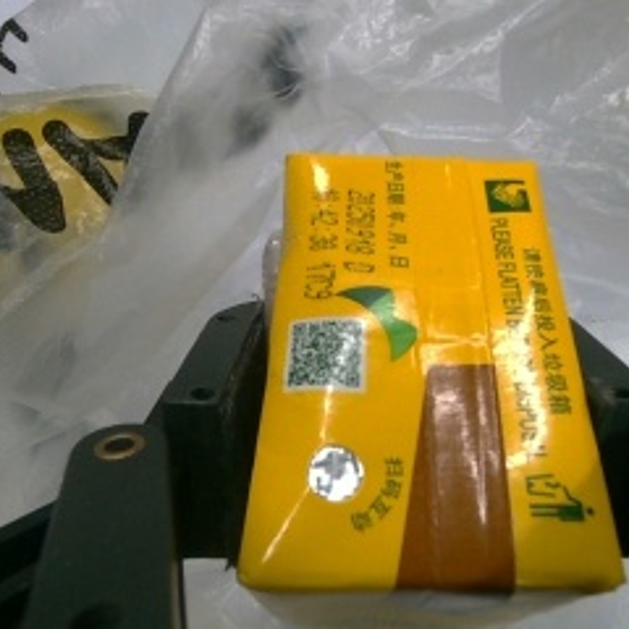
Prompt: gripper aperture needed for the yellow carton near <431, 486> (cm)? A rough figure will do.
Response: My estimate is 4 cm.

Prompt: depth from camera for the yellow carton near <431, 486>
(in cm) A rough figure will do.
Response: About 7 cm from the camera.

